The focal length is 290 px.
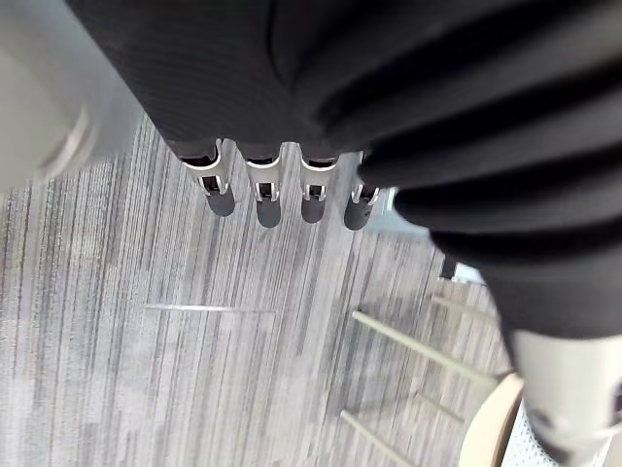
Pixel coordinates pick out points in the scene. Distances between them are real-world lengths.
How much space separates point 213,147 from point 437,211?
80mm

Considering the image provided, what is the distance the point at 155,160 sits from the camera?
54.7cm

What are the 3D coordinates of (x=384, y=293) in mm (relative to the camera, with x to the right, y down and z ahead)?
(213, 159, 942)

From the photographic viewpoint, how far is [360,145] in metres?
0.07

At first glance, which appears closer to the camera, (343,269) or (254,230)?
(254,230)

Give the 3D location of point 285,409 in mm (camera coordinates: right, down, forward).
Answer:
(-94, 470, 837)

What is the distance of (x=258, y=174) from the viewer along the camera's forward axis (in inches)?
5.58

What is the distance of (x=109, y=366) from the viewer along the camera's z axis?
22.64 inches

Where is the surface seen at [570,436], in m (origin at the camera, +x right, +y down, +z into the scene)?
(0.077, 0.058, 0.088)

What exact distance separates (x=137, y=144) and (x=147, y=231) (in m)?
0.16

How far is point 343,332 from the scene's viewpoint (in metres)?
0.89

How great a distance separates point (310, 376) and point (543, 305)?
880 mm

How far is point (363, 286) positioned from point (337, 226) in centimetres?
21.6

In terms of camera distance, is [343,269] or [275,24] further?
[343,269]

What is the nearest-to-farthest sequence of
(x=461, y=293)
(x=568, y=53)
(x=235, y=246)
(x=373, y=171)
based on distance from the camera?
(x=568, y=53), (x=373, y=171), (x=235, y=246), (x=461, y=293)

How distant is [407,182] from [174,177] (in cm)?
60.0

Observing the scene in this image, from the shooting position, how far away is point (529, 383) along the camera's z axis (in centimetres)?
8.7

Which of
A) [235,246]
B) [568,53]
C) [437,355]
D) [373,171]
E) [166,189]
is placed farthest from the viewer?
[437,355]

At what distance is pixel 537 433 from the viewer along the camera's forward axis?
97mm

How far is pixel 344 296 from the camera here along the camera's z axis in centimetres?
86.8

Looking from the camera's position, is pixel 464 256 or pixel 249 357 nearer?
pixel 464 256

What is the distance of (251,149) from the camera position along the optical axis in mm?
112

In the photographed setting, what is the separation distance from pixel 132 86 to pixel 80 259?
58.2cm
